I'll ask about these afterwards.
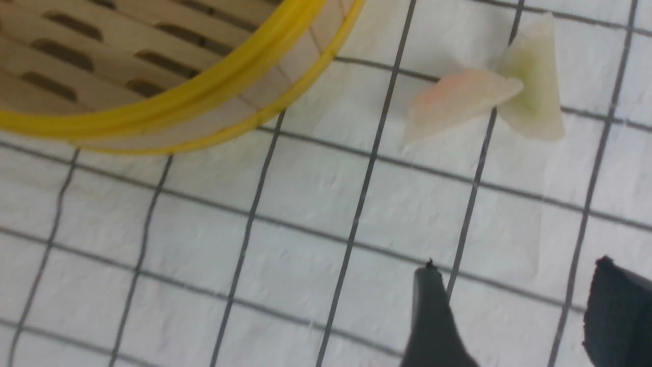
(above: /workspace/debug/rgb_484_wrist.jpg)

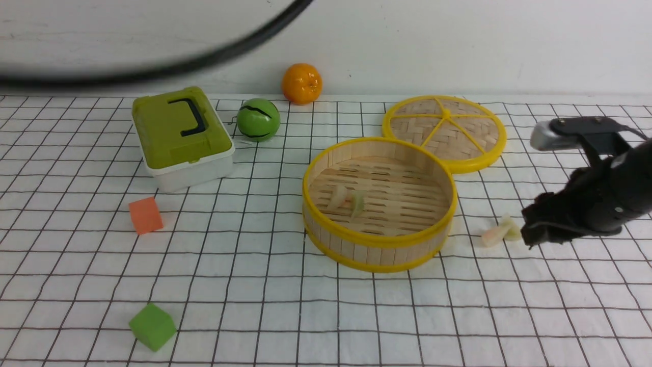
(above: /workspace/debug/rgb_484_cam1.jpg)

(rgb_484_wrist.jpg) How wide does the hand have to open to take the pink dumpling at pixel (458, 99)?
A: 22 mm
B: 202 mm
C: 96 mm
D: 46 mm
A: 22 mm
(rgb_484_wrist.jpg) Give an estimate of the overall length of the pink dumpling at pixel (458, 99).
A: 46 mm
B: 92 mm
A: 46 mm
